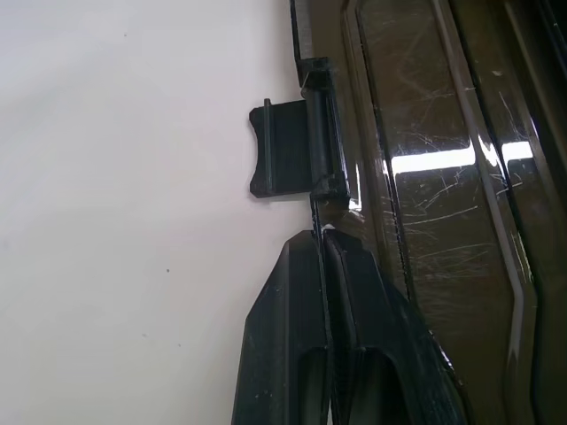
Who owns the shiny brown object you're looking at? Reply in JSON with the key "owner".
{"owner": "can't tell from the photo"}
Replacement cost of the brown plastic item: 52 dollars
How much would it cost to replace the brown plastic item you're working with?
Replacing it would cost 52 dollars.
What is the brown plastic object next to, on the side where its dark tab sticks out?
It is next to a plain white surface, which the tab sticks out over.
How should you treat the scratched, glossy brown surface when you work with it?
Hold it gently by its edge and avoid dragging anything hard across it, so it doesn't get more scratches.
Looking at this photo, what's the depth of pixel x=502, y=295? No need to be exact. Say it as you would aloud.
Eighty-eight millimetres
